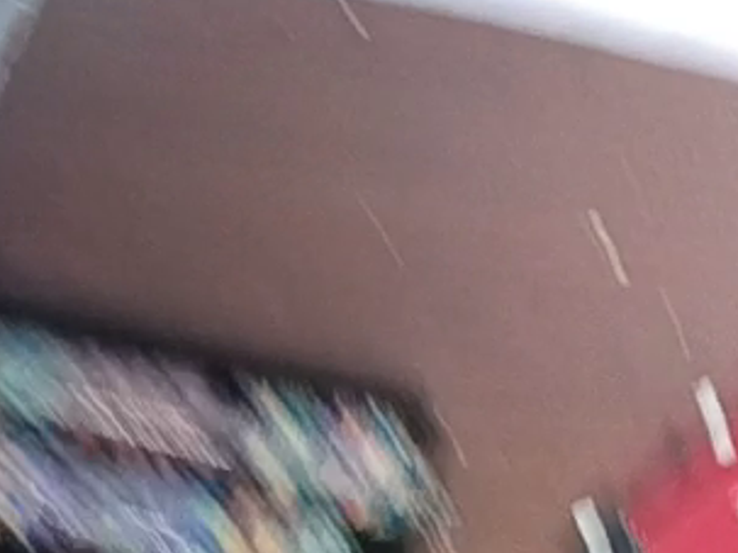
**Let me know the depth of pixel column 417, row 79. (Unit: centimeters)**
~47.7 centimeters

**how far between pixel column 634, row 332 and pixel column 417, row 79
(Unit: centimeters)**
~19.2 centimeters

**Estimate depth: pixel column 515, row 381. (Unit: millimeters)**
~396 millimeters

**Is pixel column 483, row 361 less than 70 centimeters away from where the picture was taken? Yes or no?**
Yes

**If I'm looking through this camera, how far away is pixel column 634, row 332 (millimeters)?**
~422 millimeters

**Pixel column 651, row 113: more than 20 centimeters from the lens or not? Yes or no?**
Yes

